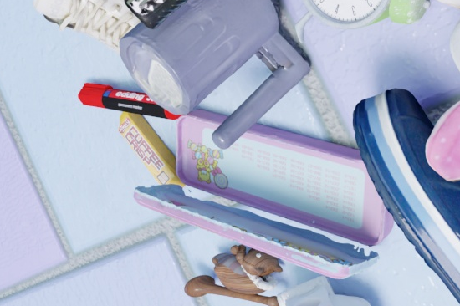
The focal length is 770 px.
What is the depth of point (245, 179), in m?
0.594
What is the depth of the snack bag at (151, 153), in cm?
75.1
